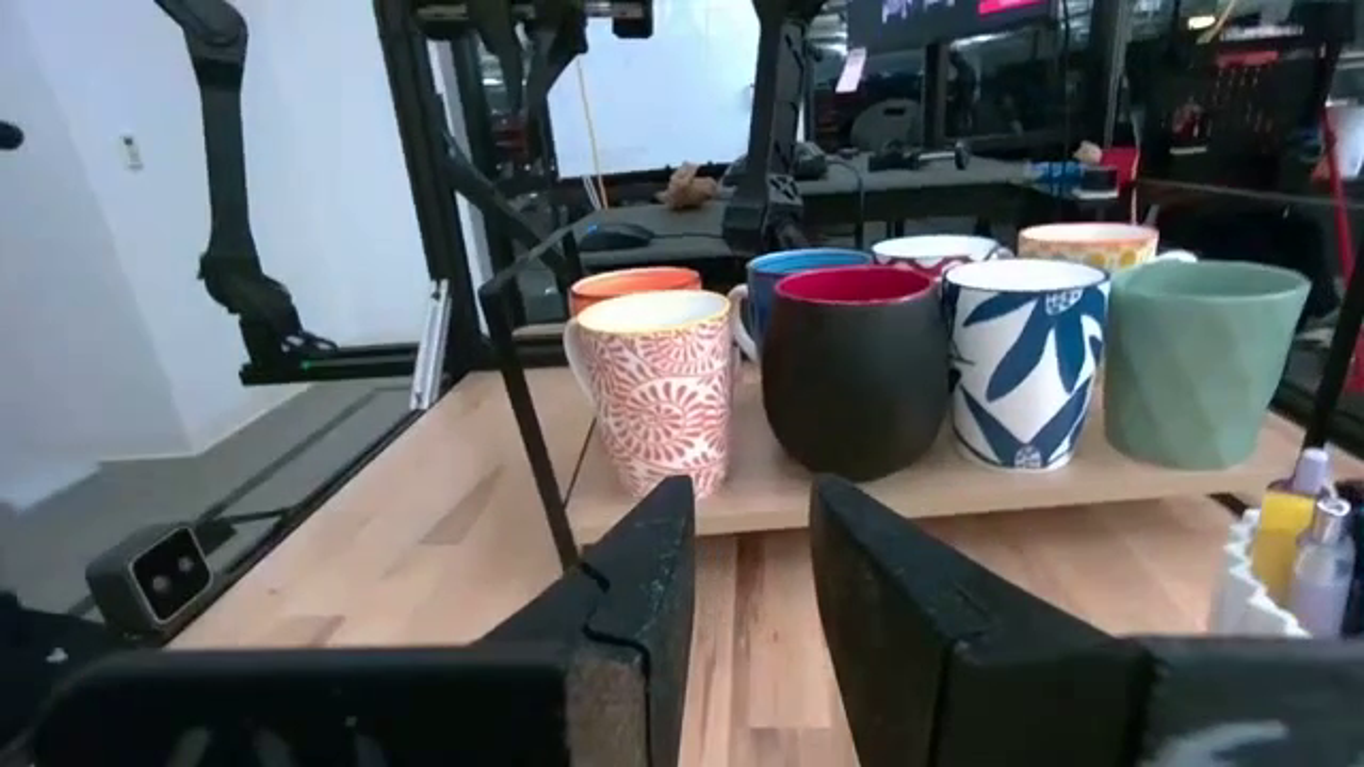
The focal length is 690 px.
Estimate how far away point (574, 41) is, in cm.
52.4
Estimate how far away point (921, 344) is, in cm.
35.2
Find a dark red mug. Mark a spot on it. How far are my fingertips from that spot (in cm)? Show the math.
Where the fingertips would meet: pixel (761, 504), depth ≈ 10.9 cm
Dark red mug: pixel (857, 369), depth ≈ 34.9 cm
Forward = object depth − fingertip depth = 34.9 − 10.9 = 24.0 cm
Right of the fingertips ≈ 7.2 cm
Down from the fingertips ≈ -2.7 cm
Straight-line distance = √(forward² + right² + down²) = √(24.0² + 7.2² + (-2.7)²) = 25.2 cm
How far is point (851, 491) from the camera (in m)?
0.10
